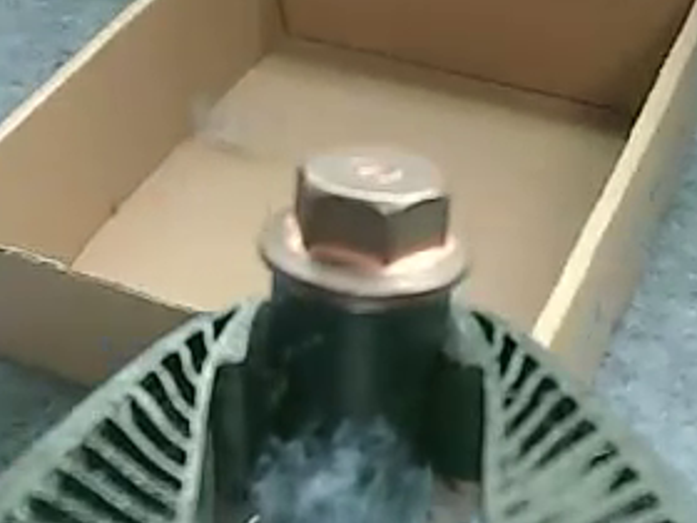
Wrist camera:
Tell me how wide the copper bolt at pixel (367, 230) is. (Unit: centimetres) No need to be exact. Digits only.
2

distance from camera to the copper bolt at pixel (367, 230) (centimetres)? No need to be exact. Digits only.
11

